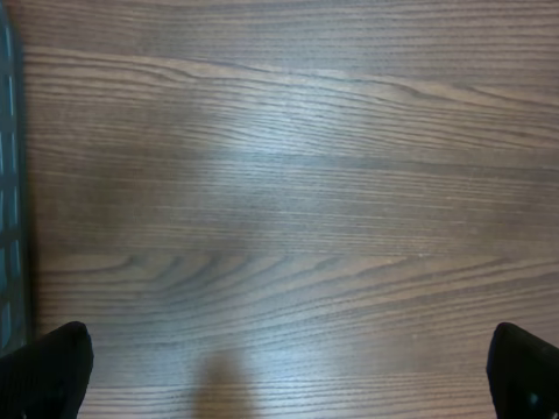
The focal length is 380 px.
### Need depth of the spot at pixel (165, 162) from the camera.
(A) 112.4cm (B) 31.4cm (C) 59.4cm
(B)

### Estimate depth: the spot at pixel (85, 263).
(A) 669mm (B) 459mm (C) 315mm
(C)

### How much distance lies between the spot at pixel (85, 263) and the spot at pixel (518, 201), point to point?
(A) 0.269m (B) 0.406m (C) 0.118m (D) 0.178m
(B)

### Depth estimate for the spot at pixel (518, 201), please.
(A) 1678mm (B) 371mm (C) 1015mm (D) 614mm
(B)

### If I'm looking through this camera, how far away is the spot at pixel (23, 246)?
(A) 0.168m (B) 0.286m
(B)

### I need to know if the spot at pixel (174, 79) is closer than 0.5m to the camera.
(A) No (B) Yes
(B)

